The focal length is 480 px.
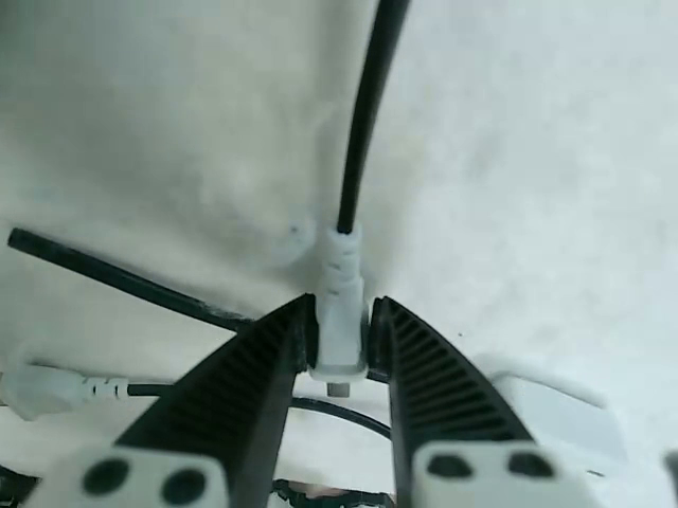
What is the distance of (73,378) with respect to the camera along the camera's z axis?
0.170 metres

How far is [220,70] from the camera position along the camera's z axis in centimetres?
8.6

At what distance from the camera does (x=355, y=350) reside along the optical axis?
123mm

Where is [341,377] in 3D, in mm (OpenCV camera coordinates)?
(2, 34, 126)

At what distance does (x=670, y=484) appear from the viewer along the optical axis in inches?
8.15

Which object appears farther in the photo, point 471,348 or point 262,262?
point 471,348

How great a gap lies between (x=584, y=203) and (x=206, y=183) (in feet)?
0.264

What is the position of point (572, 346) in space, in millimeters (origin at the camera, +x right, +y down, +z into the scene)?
(69, 28, 138)

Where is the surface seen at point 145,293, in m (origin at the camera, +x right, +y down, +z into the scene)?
(-0.052, 0.013, 0.133)

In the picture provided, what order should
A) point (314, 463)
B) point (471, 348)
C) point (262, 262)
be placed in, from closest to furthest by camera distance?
point (262, 262) < point (471, 348) < point (314, 463)

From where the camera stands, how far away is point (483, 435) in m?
0.085

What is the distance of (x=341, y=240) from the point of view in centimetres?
11.1

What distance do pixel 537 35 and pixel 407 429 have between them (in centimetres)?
7.1

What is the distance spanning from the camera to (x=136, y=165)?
0.340 feet

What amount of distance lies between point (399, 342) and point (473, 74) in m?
0.058

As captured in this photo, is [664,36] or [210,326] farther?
[210,326]

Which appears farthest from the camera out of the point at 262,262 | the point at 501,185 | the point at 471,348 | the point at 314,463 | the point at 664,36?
the point at 314,463

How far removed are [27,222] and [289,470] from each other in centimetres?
16.5

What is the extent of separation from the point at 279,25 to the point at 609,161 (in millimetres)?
67

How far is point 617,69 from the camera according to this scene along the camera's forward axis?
0.264 ft

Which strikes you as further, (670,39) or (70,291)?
(70,291)

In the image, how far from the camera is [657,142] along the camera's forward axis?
8.9cm

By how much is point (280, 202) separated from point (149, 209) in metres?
0.031
